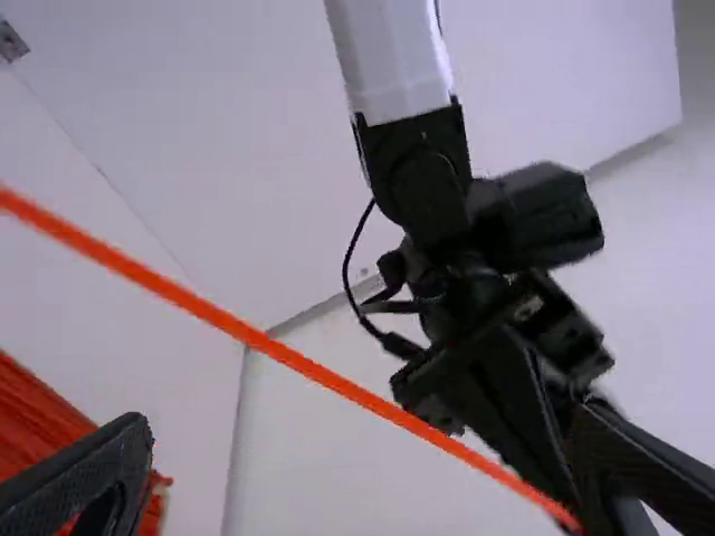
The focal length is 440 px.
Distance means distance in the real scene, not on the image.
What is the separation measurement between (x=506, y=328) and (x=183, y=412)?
1.881ft

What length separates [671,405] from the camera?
19.35 inches

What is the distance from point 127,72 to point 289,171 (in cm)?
28.5

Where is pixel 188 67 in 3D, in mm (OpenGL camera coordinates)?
(-262, 316, -666)

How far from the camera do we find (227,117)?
2.333 ft

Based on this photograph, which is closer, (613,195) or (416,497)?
(416,497)

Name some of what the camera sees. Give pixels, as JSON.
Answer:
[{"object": "tie", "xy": [280, 352]}]

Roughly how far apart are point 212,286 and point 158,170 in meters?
0.242

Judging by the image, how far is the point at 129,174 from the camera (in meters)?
0.732

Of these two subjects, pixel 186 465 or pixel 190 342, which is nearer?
pixel 186 465

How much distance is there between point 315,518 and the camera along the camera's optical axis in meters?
0.581

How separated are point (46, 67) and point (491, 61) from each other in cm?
68.8

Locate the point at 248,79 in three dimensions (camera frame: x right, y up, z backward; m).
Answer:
(-0.174, 0.305, -0.687)

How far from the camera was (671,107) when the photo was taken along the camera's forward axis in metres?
0.805

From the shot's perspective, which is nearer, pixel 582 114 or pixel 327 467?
pixel 327 467

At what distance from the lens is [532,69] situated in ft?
2.429

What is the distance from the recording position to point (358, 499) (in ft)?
1.890

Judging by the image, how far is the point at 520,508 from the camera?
48.6 centimetres
